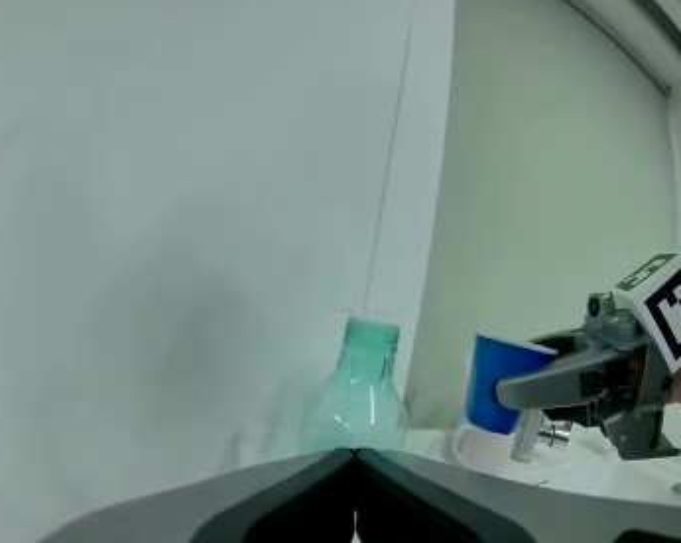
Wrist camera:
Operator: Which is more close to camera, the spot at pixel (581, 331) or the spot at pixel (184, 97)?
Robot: the spot at pixel (581, 331)
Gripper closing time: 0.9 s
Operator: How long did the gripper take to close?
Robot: 0.9 seconds
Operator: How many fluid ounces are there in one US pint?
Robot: There are 16 US fluid ounces in one US pint.
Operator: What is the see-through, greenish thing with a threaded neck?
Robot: It is a bottle.
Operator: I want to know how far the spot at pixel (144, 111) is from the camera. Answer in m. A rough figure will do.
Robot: 0.41m
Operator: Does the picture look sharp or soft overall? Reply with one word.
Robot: Soft
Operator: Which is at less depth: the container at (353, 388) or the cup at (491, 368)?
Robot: the cup
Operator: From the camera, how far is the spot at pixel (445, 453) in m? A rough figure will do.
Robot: 0.43m
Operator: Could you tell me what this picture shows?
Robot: A greenish clear bottle stands near a pale wall while a dark mechanical gripper on the right holds a blue cup, with the tips of another gripper at the bottom edge.
